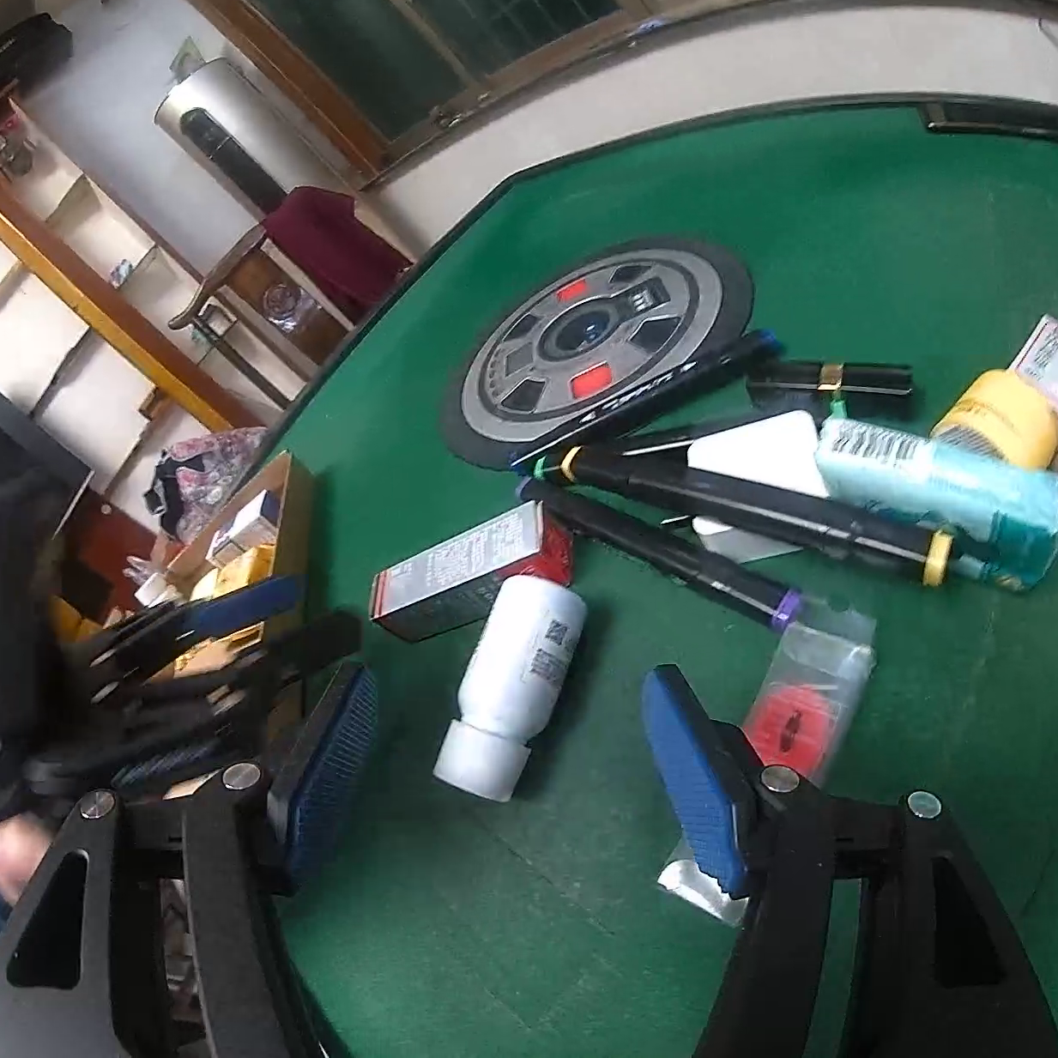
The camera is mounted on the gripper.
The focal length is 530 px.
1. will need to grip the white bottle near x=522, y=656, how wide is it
3.4 centimeters
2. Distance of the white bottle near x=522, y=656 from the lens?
17.6 centimeters
